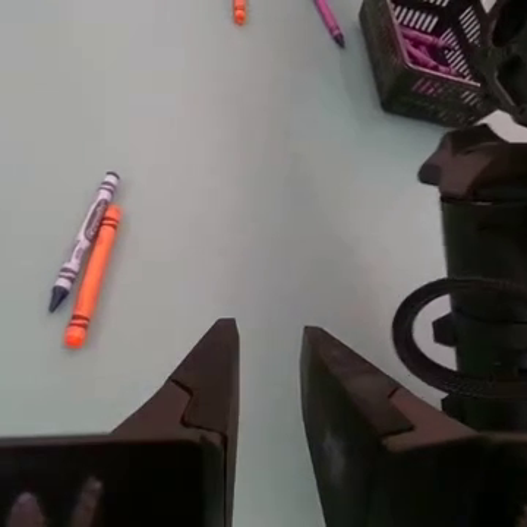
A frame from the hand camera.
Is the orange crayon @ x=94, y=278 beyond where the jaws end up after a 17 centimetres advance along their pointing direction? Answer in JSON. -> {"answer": false}
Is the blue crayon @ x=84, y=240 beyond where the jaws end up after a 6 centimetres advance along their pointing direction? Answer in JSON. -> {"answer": true}
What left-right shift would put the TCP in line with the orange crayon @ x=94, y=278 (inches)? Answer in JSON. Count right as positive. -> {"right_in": -3.2}
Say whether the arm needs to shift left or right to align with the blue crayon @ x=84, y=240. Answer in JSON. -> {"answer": "left"}
